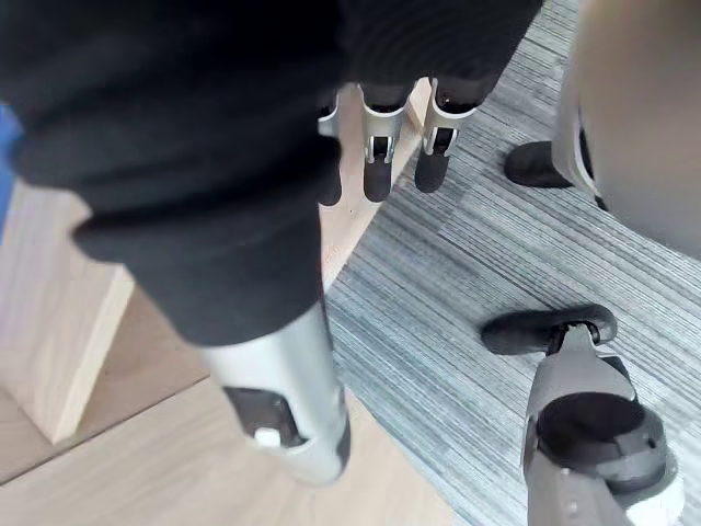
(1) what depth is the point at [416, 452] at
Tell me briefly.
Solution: Approximately 64.7 cm.
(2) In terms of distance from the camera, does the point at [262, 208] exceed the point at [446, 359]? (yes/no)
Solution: No.
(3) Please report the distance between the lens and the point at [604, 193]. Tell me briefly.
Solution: About 18.5 cm.
